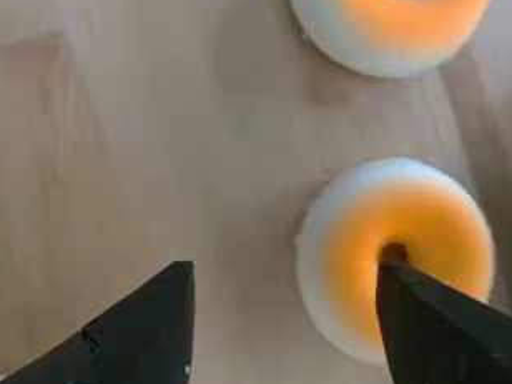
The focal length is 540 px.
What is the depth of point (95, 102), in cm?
12.1
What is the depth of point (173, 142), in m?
0.12
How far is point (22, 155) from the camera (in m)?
0.12
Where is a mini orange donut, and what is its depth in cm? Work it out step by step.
Pixel: (391, 203)
Endpoints: (305, 302), (473, 201)
Size in pixels = √((473 - 305)² + (302 - 201)²) = 196 px
Real size ≈ 4.5 cm
Depth = focal length · real size / size in pixels = 540 · 4.5 / 196 = 12.4 cm
